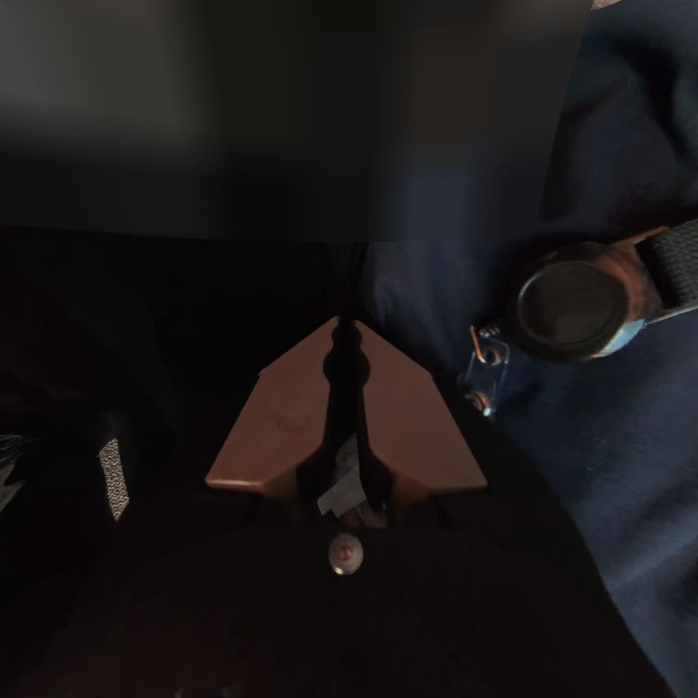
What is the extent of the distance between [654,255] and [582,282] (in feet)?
0.055

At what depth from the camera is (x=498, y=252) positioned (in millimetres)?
103

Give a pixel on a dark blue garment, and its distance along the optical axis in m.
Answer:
(622, 492), 0.088 m

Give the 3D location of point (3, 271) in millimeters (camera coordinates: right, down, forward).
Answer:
(-170, -38, 144)

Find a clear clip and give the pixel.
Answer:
[485,372]

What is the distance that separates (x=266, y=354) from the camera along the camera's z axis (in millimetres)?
173

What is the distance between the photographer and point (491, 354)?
0.101 meters

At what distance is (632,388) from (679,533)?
4.2cm

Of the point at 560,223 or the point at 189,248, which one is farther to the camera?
the point at 189,248

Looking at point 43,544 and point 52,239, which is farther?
point 43,544

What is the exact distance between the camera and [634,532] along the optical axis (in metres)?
0.087

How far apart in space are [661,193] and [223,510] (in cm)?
14.6

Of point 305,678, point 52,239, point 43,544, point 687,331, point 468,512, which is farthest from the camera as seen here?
point 43,544

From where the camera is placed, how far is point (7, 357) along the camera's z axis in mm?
171

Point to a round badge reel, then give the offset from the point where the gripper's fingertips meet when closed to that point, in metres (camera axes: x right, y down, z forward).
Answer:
(573, 303), offset (0.061, 0.002, -0.073)

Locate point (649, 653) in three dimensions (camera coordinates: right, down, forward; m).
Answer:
(0.093, 0.094, 0.090)

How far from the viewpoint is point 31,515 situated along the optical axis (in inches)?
13.43

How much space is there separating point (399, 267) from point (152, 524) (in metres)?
0.113

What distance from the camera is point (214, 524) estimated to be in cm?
5.7

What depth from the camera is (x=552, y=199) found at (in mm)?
96
